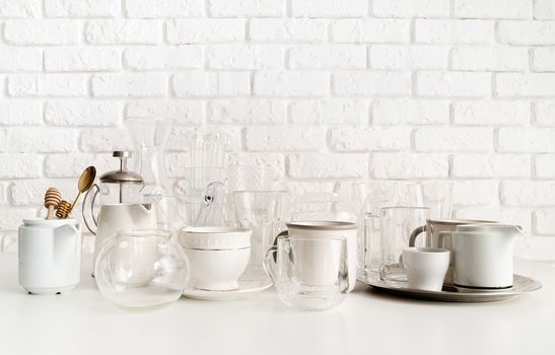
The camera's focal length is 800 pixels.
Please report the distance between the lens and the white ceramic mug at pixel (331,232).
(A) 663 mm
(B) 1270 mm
B
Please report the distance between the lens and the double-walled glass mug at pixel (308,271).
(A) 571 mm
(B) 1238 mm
B
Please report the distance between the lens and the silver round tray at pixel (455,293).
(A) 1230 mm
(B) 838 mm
A
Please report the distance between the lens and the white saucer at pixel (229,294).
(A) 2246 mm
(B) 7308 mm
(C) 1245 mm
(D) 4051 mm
C
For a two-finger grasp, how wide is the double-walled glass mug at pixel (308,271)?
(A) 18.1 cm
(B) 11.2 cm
B
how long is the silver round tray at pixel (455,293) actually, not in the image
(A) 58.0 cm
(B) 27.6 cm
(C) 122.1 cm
B
